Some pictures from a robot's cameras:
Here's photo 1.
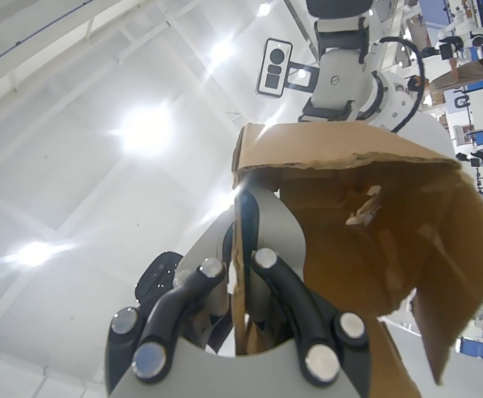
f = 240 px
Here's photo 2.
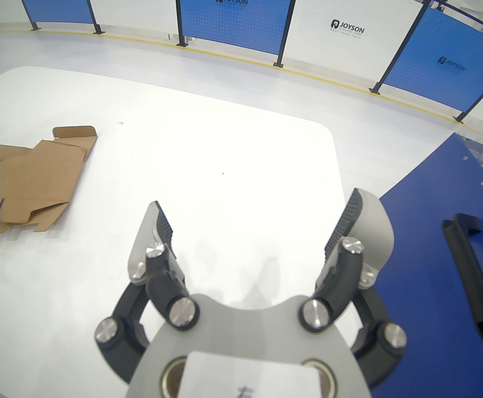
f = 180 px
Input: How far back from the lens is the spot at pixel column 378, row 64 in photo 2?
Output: approximately 2.32 metres
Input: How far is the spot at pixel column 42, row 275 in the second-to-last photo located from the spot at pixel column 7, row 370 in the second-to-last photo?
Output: approximately 1.61 metres
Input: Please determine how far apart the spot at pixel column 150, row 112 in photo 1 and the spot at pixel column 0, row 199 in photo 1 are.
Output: approximately 2.53 metres
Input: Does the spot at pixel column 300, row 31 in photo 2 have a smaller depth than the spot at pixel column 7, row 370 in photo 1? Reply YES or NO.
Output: YES
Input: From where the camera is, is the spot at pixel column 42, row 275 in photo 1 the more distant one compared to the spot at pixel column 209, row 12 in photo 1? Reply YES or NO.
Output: NO
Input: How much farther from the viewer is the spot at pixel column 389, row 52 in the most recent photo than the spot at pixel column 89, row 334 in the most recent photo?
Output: approximately 2.02 metres
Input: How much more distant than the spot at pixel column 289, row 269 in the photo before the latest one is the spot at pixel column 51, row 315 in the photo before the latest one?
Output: approximately 3.20 metres
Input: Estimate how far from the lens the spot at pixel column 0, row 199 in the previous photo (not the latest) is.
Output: approximately 2.85 metres
